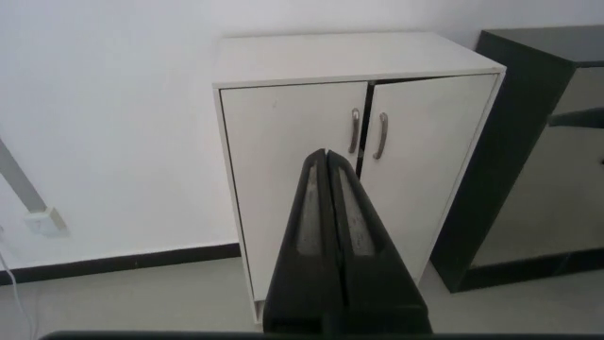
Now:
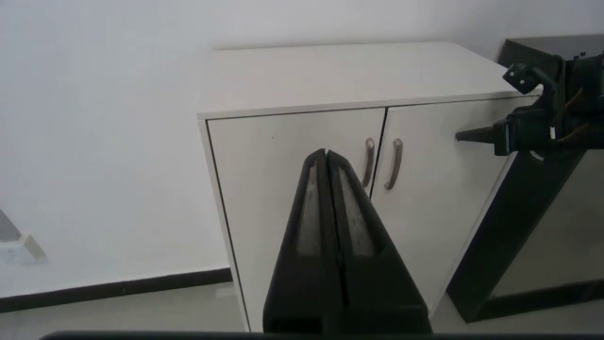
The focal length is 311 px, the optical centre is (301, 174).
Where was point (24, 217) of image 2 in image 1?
[50, 191]
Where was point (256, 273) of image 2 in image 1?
[259, 233]
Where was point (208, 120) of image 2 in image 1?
[220, 89]
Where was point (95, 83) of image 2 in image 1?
[118, 67]
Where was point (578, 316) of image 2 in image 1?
[553, 288]
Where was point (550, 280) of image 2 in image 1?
[526, 252]
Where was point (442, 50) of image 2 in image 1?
[422, 39]
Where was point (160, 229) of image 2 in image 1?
[171, 205]
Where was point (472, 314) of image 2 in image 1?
[455, 284]
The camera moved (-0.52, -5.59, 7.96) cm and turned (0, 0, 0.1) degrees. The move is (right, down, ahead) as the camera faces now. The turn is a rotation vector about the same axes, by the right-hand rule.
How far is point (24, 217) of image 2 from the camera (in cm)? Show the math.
Match in image 1: (50, 191)
Lens distortion: small
With the camera's turn undone = (50, 191) rotated by (0, 0, -0.1) degrees = (50, 191)
Shift in x = 50 - 24 = 26 px
Pixels from centre = 50 - 301 = -251 px
Depth = (focal length × move right - pixels from centre × move ahead) / shift = (311 × (-0.52) - (-251) × 7.96) / 26 = (-161.72 - (-1997.96)) / 26 = 1836.24 / 26 = 70.6 cm
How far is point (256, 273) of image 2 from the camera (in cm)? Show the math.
Match in image 1: (259, 233)
Lens distortion: small
With the camera's turn undone = (259, 233) rotated by (0, 0, -0.1) degrees = (259, 233)
Shift in y = 233 - 273 = -40 px
Pixels from centre = 233 - 174 = 59 px
Depth = (focal length × move down - pixels from centre × move ahead) / shift = (311 × (-5.59) - 59 × 7.96) / (-40) = (-1738.49 - 469.64) / (-40) = -2208.13 / (-40) = 55.2 cm
